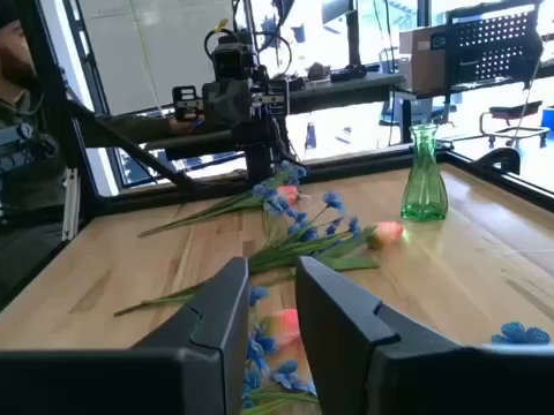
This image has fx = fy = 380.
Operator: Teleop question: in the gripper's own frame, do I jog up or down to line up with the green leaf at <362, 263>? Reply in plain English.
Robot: You'd move down.
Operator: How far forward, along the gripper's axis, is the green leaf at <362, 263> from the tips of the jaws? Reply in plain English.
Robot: 0.292 metres in the pointing direction.
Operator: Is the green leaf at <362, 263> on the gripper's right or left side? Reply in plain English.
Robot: From what I can see, right.
